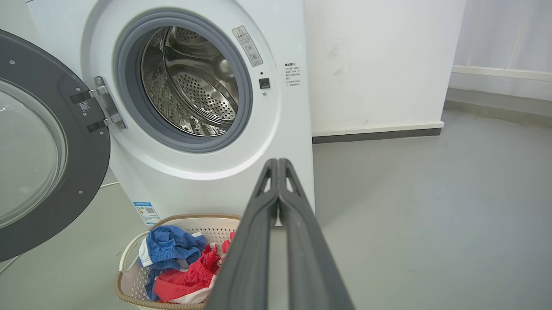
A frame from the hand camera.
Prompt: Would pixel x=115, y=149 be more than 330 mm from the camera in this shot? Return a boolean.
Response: true

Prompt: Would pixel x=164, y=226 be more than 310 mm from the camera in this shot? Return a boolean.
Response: true

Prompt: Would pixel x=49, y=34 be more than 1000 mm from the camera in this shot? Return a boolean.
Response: false

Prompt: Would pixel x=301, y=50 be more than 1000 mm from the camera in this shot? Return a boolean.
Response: false

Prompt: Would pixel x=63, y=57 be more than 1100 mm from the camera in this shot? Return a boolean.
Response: false

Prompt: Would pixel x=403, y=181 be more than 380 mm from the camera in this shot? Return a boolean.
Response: true

